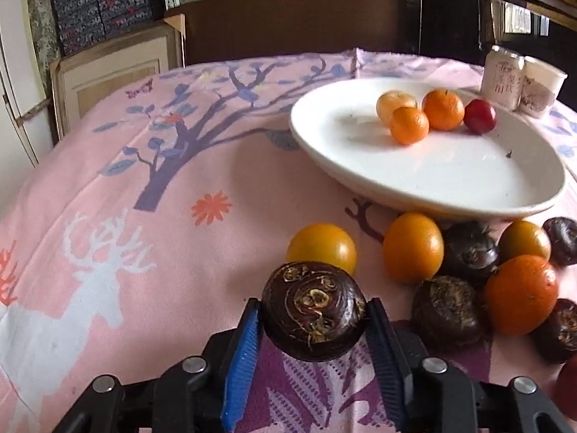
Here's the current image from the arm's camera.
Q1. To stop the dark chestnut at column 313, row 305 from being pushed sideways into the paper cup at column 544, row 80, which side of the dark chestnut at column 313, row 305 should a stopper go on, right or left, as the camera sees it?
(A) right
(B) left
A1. (A) right

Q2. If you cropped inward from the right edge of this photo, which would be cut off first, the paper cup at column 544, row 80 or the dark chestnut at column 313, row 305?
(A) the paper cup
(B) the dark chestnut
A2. (A) the paper cup

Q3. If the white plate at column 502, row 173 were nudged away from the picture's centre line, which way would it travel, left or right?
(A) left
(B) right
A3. (B) right

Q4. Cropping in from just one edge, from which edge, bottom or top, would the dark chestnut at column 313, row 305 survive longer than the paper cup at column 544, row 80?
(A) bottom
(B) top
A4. (B) top

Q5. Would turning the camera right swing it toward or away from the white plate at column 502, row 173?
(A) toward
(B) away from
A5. (A) toward

